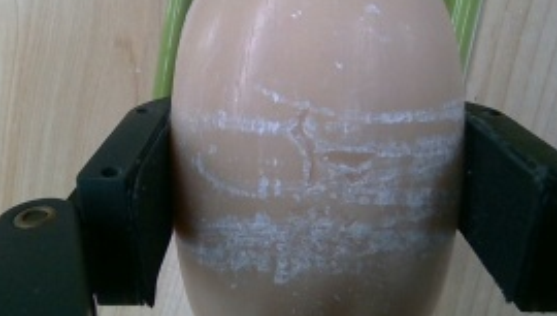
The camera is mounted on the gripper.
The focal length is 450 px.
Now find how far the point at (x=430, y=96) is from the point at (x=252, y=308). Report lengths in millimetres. ~43 mm
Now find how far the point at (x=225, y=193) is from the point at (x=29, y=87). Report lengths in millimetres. ~159 mm
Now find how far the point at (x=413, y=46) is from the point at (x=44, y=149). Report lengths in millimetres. ~172 mm
